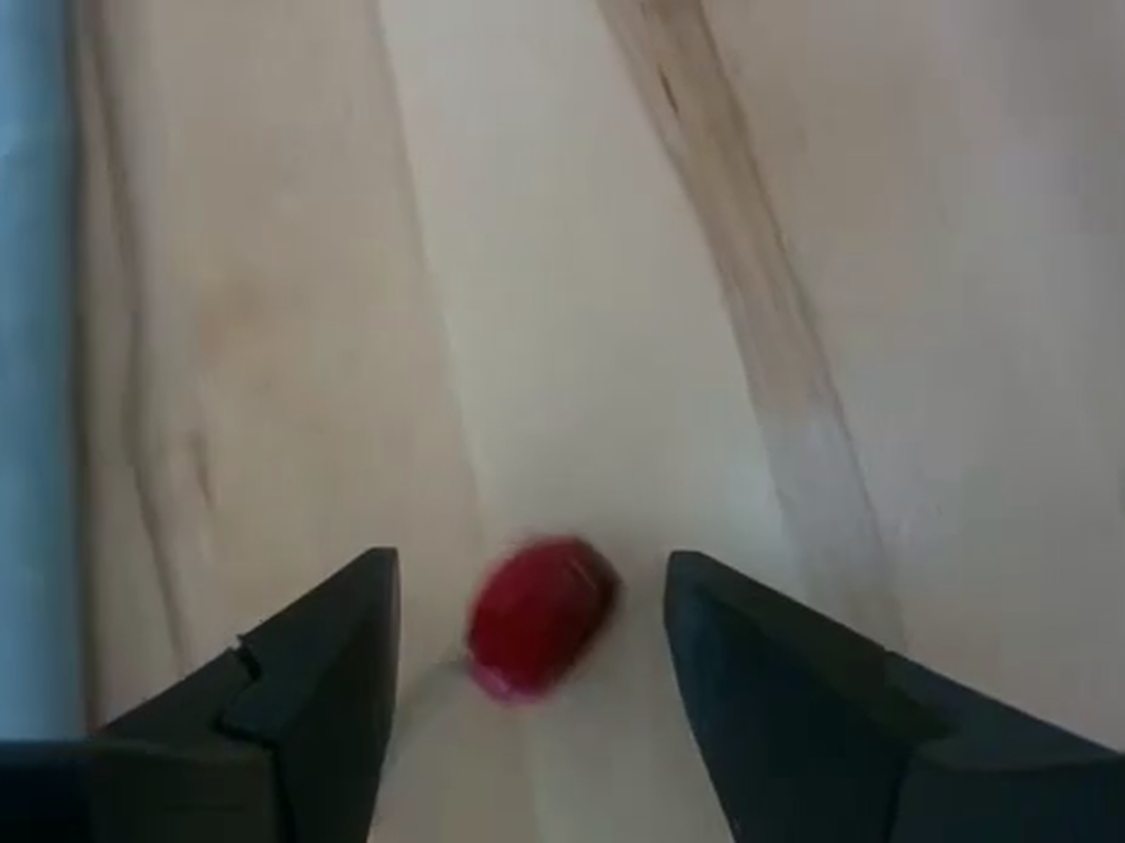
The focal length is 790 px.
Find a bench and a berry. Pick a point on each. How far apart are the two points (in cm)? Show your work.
Bench: pixel (943, 290), depth ~ 11.9 cm
Berry: pixel (535, 618), depth ~ 10.4 cm
Offset in the image plane ~ 7.9 cm
Depth offset = 11.9 - 10.4 = 1.5 cm
Distance = sqrt(offset in the image plane**2 + depth offset**2) = sqrt(7.9**2 + 1.5**2) = 8.0 cm
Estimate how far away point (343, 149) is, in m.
0.141
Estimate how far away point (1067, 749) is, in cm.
5.8
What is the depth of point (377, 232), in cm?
13.7
